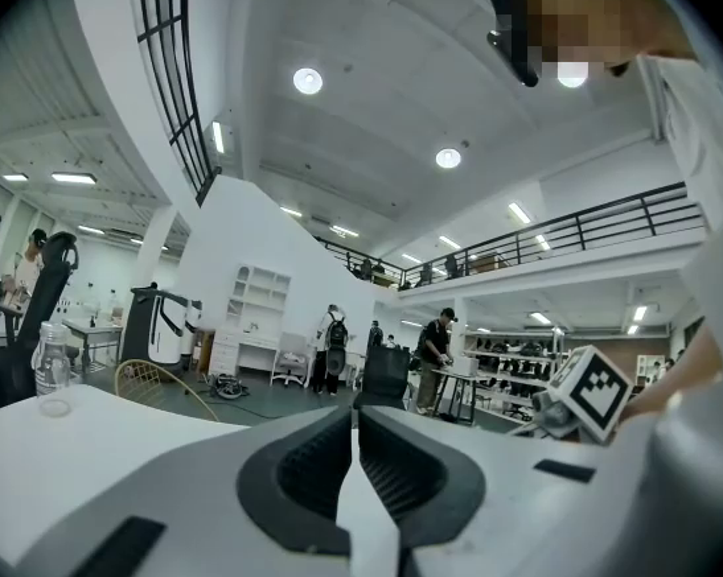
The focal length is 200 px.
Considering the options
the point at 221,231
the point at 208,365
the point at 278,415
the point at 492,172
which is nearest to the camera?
the point at 278,415

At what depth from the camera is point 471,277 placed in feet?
13.622

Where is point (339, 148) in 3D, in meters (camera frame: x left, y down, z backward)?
(0.595, -3.964, -5.005)

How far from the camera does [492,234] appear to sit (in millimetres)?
6529

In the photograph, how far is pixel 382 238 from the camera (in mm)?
8587

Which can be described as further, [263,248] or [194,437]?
[263,248]

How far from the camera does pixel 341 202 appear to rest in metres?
7.173

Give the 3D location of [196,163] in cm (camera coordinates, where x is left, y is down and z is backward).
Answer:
(305.6, -245.2, -275.3)

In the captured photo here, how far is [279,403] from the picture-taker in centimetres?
218.7

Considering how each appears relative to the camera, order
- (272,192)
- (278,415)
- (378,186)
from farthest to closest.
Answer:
(272,192)
(378,186)
(278,415)

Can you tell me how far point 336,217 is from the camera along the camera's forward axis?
8.111m

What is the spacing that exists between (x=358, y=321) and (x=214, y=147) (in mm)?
6617

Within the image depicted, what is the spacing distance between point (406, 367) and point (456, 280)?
3.164 m

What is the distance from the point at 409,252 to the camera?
9087mm

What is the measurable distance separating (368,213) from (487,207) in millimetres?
4184

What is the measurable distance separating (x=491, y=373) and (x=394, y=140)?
6.141 metres

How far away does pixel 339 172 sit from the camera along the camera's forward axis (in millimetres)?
5857

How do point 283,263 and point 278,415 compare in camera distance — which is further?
point 283,263

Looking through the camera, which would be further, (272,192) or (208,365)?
(272,192)

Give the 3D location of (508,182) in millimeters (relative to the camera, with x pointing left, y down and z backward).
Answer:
(-3443, -2543, -3848)

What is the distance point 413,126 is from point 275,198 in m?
5.759

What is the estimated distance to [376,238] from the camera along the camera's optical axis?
9073mm

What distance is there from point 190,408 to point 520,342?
5.345m
